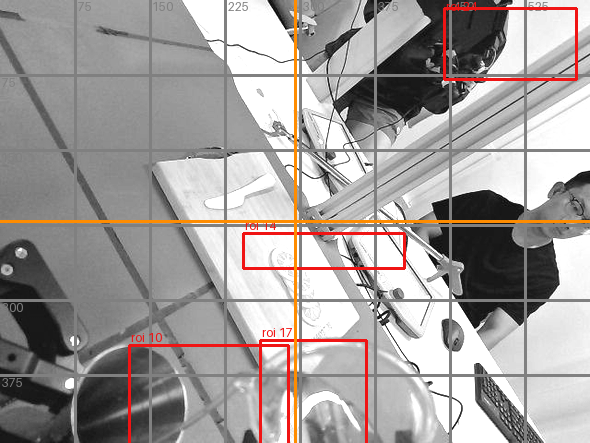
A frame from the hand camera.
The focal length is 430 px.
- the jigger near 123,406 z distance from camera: 240 mm
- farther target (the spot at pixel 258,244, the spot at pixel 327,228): the spot at pixel 327,228
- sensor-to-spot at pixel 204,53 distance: 790 mm
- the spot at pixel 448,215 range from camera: 1615 mm
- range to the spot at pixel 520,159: 2306 mm
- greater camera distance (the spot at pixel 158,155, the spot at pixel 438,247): the spot at pixel 438,247
